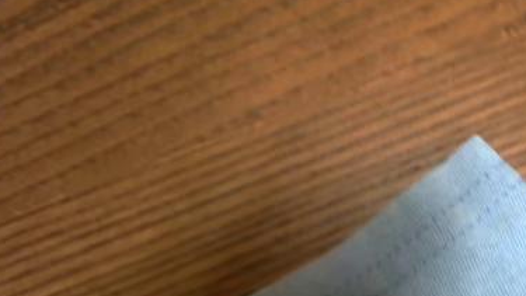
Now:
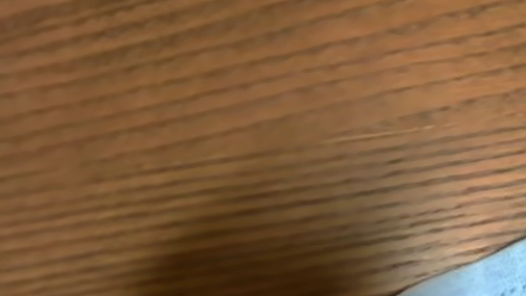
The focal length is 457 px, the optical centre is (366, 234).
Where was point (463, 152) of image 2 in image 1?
[298, 140]
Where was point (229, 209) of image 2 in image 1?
[78, 248]
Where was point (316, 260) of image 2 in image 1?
[171, 278]
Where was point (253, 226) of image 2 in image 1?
[104, 259]
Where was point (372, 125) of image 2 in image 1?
[204, 135]
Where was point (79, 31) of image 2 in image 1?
out of view
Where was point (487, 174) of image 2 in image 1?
[325, 157]
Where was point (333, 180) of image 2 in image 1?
[174, 197]
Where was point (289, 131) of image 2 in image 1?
[124, 158]
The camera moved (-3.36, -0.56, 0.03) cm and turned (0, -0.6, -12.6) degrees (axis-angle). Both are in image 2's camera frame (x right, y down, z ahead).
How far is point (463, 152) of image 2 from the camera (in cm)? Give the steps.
In image 1: (298, 140)
Lens distortion: small
Without the rotation = (298, 140) rotated by (0, 0.6, 12.6) degrees = (325, 128)
Shift in x = 325 − 463 = -138 px
Pixels from centre = 325 − 366 = -41 px
Depth = (focal length × move right − pixels from centre × move ahead) / shift = (457 × (-3.36) − (-41) × 0.03) / (-138) = (-1535.52 − (-1.23)) / (-138) = -1534.29 / (-138) = 11.1 cm
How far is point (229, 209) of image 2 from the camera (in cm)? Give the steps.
In image 1: (78, 248)
Lens distortion: small
Without the rotation = (78, 248) rotated by (0, 0.6, 12.6) degrees = (88, 186)
Shift in x = 88 − 229 = -141 px
Pixels from centre = 88 − 366 = -278 px
Depth = (focal length × move right − pixels from centre × move ahead) / shift = (457 × (-3.36) − (-278) × 0.03) / (-141) = (-1535.52 − (-8.34)) / (-141) = -1527.18 / (-141) = 10.8 cm
